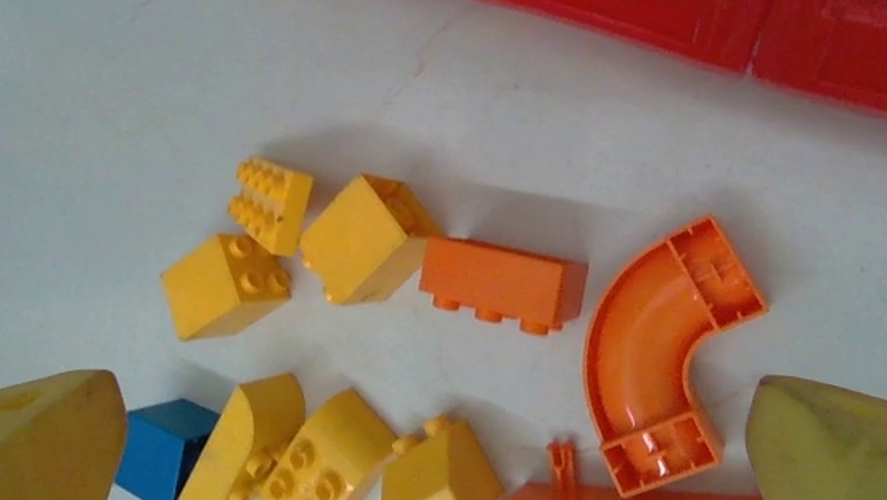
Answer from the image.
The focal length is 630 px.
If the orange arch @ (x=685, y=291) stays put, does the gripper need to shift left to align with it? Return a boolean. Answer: false
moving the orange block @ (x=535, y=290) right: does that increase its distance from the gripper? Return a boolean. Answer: true
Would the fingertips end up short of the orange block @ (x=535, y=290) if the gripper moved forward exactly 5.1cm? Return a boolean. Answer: true
